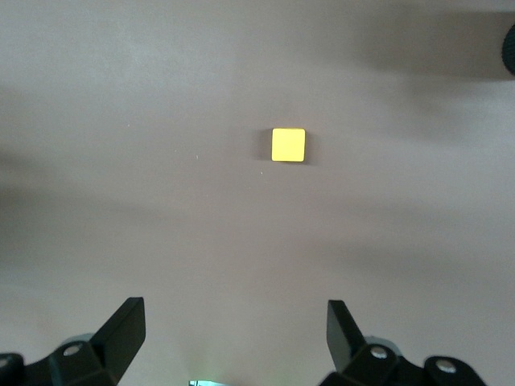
the yellow block at pixel column 288, row 141, width
A) 4.2 in B) 9.3 in C) 1.9 in D) 20.5 in
C
